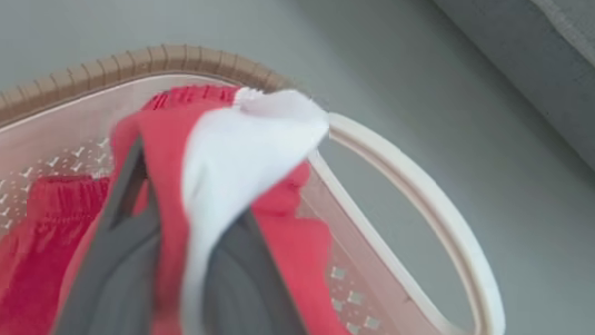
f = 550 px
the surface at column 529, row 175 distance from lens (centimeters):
48
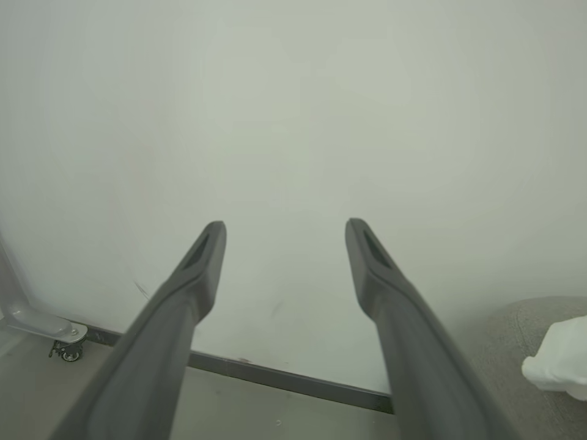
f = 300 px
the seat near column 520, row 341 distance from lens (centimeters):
28
